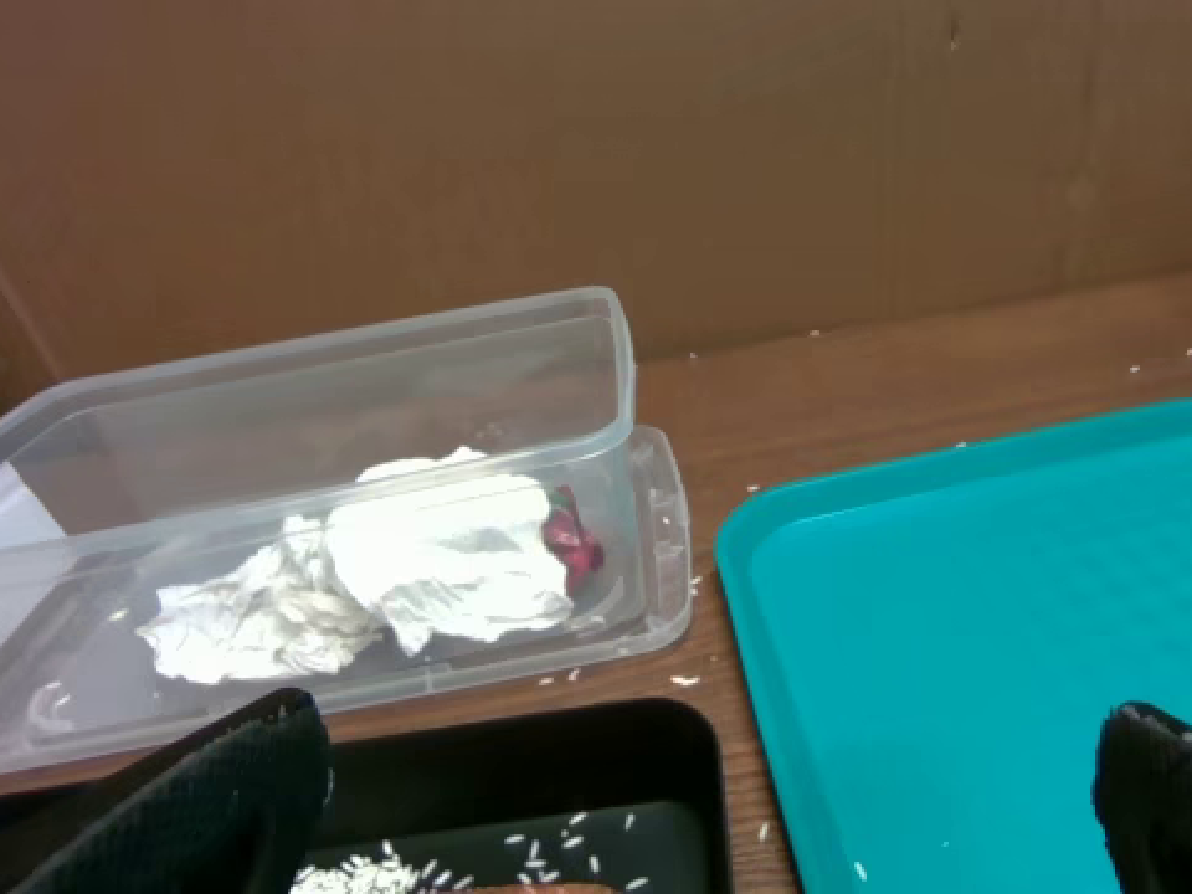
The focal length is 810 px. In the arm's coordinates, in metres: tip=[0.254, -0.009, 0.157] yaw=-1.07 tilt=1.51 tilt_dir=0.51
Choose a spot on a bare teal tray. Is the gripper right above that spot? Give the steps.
Bare teal tray: at (1111, 572)
Spot straight below the gripper: below the picture
Gap right in the picture ≈ 0.153 m
Gap up in the picture ≈ 0.209 m
Picture right, in the arm's axes = (cos(yaw), sin(yaw)) = (cos(-1.07), sin(-1.07)) = (0.480, -0.877)
Picture up, in the arm's axes = (-sin(yaw), cos(yaw)) = (0.877, 0.480)
Move = gap right × picture right + gap up × picture up = 0.153 × (0.480, -0.877) + 0.209 × (0.877, 0.480) = (0.257, -0.034) m
New position = tip + move = (0.254, -0.009) + (0.257, -0.034) = (0.511, -0.043) m
Length of the move = √(0.257² + (-0.034)²) = 0.259 m
Lined up (within 0.02 m)? 0.259 ≥ 0.02, so no
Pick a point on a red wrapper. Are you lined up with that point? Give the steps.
Red wrapper: at (569, 540)
Spot straight below the gripper: below the picture
Gap right in the picture ≈ -0.075 m
Gap up in the picture ≈ 0.207 m
Picture right, in the arm's axes = (cos(yaw), sin(yaw)) = (cos(-1.07), sin(-1.07)) = (0.480, -0.877)
Picture up, in the arm's axes = (-sin(yaw), cos(yaw)) = (0.877, 0.480)
Move = gap right × picture right + gap up × picture up = -0.075 × (0.480, -0.877) + 0.207 × (0.877, 0.480) = (0.146, 0.165) m
New position = tip + move = (0.254, -0.009) + (0.146, 0.165) = (0.400, 0.156) m
Length of the move = √(0.146² + 0.165²) = 0.220 m
Lined up (within 0.02 m)? 0.220 ≥ 0.02, so no
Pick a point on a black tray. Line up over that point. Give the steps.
Black tray: at (639, 743)
Spot straight below the gripper: below the picture
Gap right in the picture ≈ -0.042 m
Gap up in the picture ≈ 0.119 m
Picture right, in the arm's axes = (cos(yaw), sin(yaw)) = (cos(-1.07), sin(-1.07)) = (0.480, -0.877)
Picture up, in the arm's axes = (-sin(yaw), cos(yaw)) = (0.877, 0.480)
Move = gap right × picture right + gap up × picture up = -0.042 × (0.480, -0.877) + 0.119 × (0.877, 0.480) = (0.084, 0.094) m
New position = tip + move = (0.254, -0.009) + (0.084, 0.094) = (0.338, 0.085) m
Length of the move = √(0.084² + 0.094²) = 0.126 m
Lined up to begin with (within 0.02 m)? 0.126 ≥ 0.02, so no
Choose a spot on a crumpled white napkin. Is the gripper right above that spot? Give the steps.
Crumpled white napkin: at (391, 584)
Spot straight below the gripper: below the picture
Gap right in the picture ≈ -0.151 m
Gap up in the picture ≈ 0.199 m
Picture right, in the arm's axes = (cos(yaw), sin(yaw)) = (cos(-1.07), sin(-1.07)) = (0.480, -0.877)
Picture up, in the arm's axes = (-sin(yaw), cos(yaw)) = (0.877, 0.480)
Move = gap right × picture right + gap up × picture up = -0.151 × (0.480, -0.877) + 0.199 × (0.877, 0.480) = (0.102, 0.228) m
New position = tip + move = (0.254, -0.009) + (0.102, 0.228) = (0.356, 0.219) m
Length of the move = √(0.102² + 0.228²) = 0.250 m
Lined up (within 0.02 m)? 0.250 ≥ 0.02, so no
